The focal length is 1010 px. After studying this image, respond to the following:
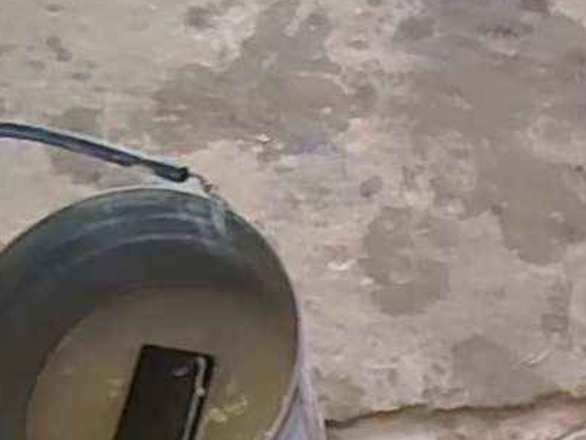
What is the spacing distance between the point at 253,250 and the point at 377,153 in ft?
1.42

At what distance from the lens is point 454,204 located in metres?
1.21

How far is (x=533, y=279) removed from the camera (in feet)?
3.77

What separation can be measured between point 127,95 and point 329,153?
272 mm

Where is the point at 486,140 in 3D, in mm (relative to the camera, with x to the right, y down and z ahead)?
(239, -99, 1233)

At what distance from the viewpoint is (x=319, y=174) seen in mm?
1237

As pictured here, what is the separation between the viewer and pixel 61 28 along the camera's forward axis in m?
1.37

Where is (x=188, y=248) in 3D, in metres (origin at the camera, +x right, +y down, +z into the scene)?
(-0.096, 0.026, 0.947)

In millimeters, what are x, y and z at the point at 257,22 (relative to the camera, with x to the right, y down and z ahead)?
(-47, -266, 1352)

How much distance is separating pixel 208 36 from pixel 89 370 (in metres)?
0.57

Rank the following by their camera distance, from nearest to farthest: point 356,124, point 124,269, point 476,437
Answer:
point 124,269 → point 476,437 → point 356,124

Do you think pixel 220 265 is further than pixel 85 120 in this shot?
No

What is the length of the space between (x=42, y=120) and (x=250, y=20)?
0.30 meters

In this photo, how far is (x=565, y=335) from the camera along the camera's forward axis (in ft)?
3.66

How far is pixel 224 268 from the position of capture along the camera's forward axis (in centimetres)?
97.6

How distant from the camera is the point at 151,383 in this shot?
92.7 centimetres

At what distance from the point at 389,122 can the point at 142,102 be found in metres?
0.32

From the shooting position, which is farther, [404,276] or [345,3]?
[345,3]

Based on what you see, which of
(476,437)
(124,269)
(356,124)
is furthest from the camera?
(356,124)

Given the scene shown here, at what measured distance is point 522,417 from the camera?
42.68 inches

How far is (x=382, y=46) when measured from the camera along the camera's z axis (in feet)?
4.32

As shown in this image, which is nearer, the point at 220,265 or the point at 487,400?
the point at 220,265

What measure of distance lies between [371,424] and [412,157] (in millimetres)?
336
